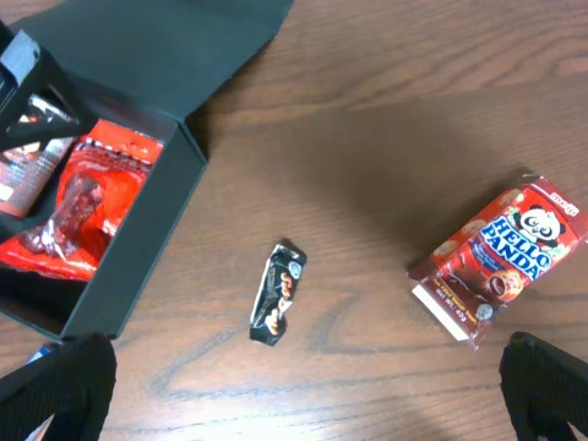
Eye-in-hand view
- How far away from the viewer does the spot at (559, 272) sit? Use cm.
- I'd say 34.5 cm.
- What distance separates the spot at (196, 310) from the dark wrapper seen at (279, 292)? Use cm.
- Around 8.0 cm.
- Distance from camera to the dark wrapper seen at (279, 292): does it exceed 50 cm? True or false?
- false
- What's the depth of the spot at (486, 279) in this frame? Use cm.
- Approximately 30.1 cm.
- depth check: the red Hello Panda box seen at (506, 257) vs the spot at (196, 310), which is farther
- Probably the spot at (196, 310).
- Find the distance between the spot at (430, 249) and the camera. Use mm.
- Its depth is about 356 mm.
